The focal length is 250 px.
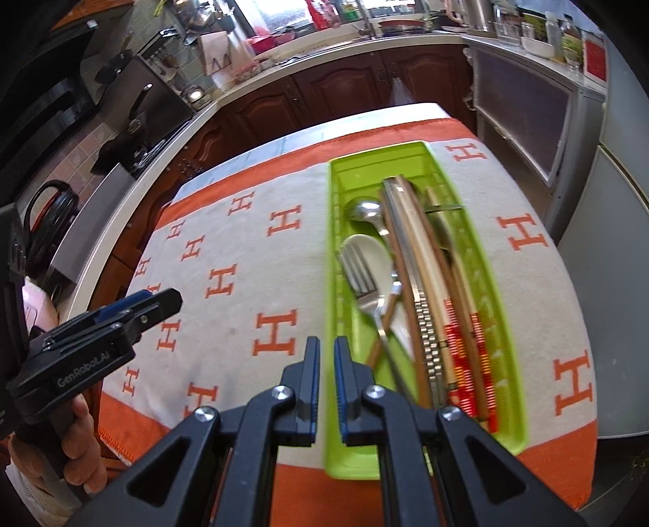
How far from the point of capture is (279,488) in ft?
0.481

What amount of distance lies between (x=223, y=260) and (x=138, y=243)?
16.27 inches

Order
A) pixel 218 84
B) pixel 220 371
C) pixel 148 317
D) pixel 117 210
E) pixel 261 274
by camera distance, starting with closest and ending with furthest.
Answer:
pixel 148 317 < pixel 220 371 < pixel 261 274 < pixel 117 210 < pixel 218 84

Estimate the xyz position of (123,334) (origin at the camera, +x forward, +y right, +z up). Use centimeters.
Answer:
(9.1, -10.1, -2.7)

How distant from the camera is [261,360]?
0.712ft

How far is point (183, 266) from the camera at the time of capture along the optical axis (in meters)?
0.345

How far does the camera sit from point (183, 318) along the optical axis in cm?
28.6

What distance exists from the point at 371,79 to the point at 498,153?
0.583m

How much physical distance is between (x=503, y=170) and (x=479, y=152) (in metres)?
0.045

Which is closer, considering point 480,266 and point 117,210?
point 480,266

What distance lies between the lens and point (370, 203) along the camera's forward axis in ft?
0.822

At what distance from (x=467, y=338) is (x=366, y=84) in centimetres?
102.5

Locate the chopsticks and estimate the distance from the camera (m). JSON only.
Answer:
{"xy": [430, 292], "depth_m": 0.177}

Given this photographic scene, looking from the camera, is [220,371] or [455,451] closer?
[455,451]

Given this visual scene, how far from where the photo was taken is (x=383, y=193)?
0.248m

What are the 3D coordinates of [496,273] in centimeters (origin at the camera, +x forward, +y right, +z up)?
(17.9, 14.9, 0.6)

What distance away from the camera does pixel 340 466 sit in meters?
0.118

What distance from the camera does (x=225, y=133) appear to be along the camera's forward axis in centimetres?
88.4
